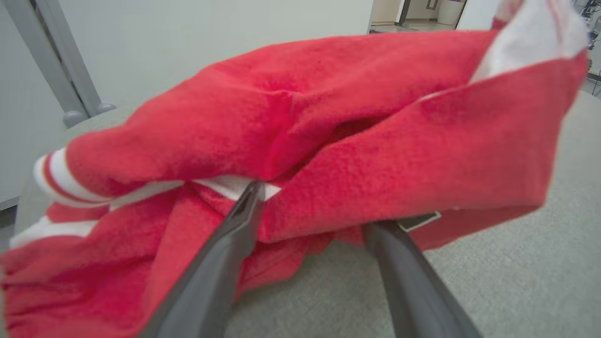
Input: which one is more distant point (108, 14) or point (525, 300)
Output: point (108, 14)
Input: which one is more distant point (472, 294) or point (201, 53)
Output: point (201, 53)
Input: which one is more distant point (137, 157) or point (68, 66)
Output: point (68, 66)
